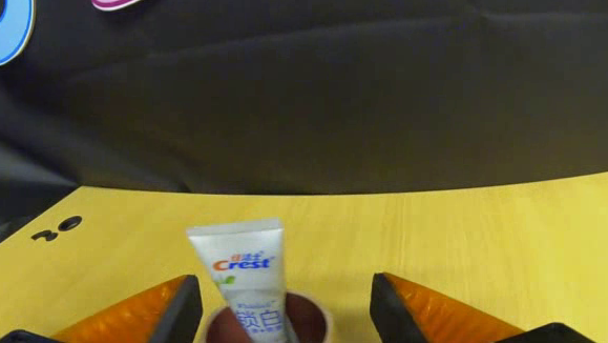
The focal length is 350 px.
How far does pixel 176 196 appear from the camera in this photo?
0.530 meters

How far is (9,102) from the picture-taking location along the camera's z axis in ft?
1.468

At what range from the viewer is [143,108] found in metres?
0.397

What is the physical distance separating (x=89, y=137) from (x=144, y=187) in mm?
141

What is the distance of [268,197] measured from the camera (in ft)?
1.540

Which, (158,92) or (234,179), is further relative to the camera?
(234,179)

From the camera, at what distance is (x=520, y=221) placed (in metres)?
0.296

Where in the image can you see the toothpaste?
[249,275]

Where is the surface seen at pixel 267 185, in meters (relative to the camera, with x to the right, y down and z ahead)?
(-0.049, 0.022, 0.452)

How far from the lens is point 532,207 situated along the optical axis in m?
0.304

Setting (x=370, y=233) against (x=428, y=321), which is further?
(x=370, y=233)

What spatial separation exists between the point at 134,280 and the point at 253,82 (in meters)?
0.299

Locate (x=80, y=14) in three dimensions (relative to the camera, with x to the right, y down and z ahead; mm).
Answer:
(-271, -208, 299)

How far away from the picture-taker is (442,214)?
0.349 m

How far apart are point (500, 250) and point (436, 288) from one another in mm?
76

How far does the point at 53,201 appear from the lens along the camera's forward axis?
0.648 metres

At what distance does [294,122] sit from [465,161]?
0.199 metres

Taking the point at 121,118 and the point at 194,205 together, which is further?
the point at 194,205
